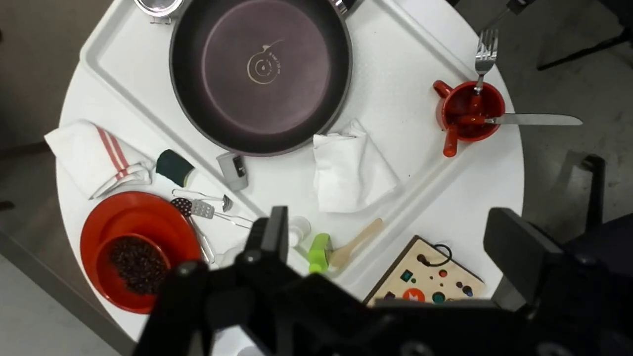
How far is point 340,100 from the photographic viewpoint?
2.028ft

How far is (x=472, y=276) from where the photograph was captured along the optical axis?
646mm

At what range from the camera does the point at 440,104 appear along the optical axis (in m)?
0.603

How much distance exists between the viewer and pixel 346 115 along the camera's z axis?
665mm

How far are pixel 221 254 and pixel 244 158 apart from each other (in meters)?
0.204

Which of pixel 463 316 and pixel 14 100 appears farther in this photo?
pixel 14 100

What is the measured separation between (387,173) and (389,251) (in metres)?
0.155

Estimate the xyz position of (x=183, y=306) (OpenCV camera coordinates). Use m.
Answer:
(-0.033, 0.032, 0.090)

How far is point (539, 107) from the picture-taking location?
131.2cm

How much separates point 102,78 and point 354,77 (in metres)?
0.473

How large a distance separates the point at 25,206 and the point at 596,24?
2.435 m

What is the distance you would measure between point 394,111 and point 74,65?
1.484 metres

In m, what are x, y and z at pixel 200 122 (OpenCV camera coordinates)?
(-0.207, -0.100, 0.652)

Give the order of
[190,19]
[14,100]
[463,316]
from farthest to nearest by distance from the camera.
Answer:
[14,100] > [190,19] > [463,316]

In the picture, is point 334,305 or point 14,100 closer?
point 334,305

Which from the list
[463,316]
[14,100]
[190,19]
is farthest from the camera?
[14,100]

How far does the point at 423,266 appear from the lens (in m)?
0.656

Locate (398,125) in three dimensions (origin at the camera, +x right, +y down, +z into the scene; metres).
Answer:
(0.150, -0.095, 0.655)

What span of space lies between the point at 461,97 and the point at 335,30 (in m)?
0.238

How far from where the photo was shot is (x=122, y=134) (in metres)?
0.724

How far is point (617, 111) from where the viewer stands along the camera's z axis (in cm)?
128.1

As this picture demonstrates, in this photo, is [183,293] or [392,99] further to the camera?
[392,99]

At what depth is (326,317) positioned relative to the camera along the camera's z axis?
0.267 feet
